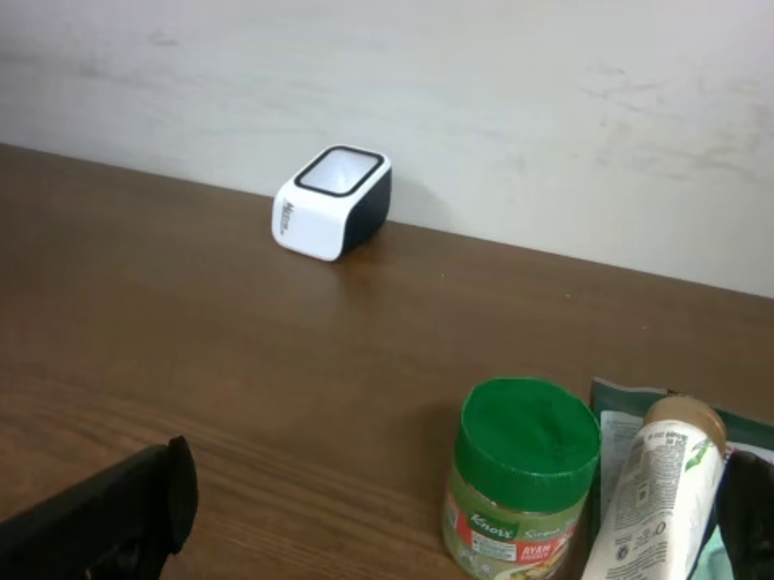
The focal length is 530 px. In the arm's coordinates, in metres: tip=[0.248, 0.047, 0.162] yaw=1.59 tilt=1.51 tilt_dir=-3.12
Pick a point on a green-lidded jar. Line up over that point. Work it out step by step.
Green-lidded jar: pixel (530, 431)
Where the gripper would land: below the picture
Offset right in the picture ≈ 0.045 m
Offset up in the picture ≈ 0.111 m
Picture right, in the arm's axes = (cos(yaw), sin(yaw)) = (cos(1.59), sin(1.59)) = (-0.019, 1.000)
Picture up, in the arm's axes = (-sin(yaw), cos(yaw)) = (-1.000, -0.019)
Move = offset right × picture right + offset up × picture up = 0.045 × (-0.019, 1.000) + 0.111 × (-1.000, -0.019) = (-0.112, 0.043) m
Goal = tip + move = (0.248, 0.047) + (-0.112, 0.043) = (0.136, 0.090) m
Distance to move = √((-0.112)² + 0.043²) = 0.120 m
Lined up before the move (within 0.02 m)? 0.120 ≥ 0.02, so no
